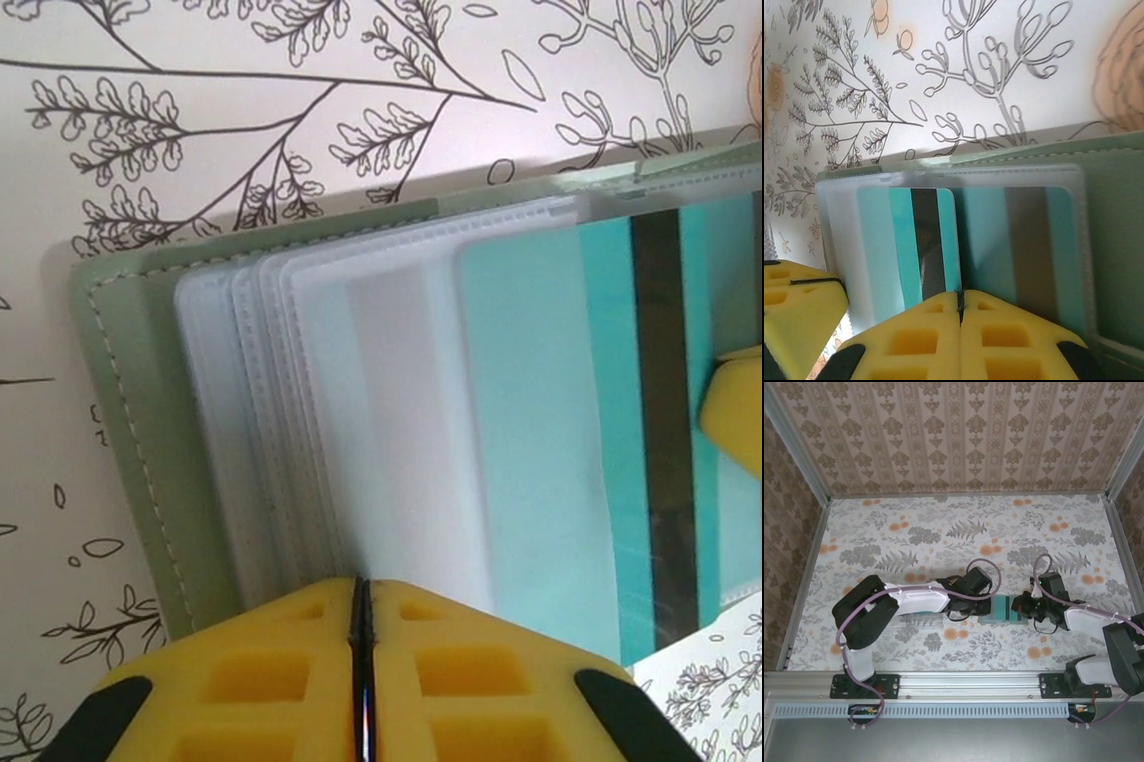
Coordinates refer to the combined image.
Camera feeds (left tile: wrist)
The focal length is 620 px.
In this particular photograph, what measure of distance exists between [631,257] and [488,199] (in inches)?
1.05

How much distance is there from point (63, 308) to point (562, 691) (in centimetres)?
7.4

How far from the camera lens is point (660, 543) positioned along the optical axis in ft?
0.40

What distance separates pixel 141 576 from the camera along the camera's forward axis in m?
0.09

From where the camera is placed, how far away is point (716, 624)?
0.516 feet

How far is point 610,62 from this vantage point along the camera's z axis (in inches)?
4.66

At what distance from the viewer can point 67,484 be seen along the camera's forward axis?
0.08m

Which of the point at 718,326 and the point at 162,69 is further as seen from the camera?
the point at 718,326

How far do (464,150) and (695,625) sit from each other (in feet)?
0.35

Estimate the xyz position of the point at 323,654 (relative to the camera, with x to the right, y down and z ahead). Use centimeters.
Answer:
(-0.6, 3.0, 6.8)

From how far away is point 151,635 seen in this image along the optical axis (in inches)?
3.57

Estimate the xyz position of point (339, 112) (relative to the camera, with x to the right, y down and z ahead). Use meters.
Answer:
(-0.007, -0.041, 0.094)

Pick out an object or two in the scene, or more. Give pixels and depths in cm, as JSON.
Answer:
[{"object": "teal credit card", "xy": [551, 445], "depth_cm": 10.6}]

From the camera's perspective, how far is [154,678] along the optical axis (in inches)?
2.47

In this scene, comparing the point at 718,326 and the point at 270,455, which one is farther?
the point at 718,326

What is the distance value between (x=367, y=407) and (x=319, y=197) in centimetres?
3.3

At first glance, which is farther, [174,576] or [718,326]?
[718,326]

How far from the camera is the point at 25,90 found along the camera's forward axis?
2.94 inches
